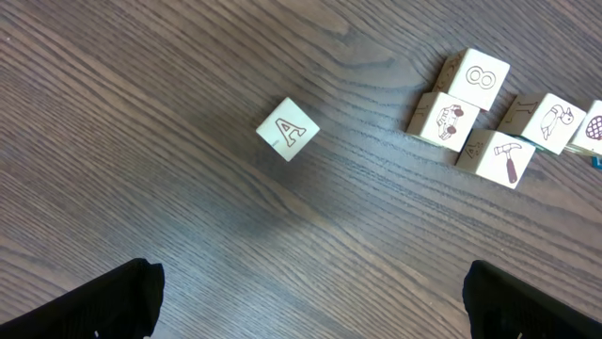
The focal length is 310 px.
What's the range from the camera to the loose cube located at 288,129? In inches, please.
Roughly 7.6 inches

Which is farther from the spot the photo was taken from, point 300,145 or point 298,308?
Point 298,308

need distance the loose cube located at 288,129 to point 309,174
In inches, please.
Roughly 1.9 inches

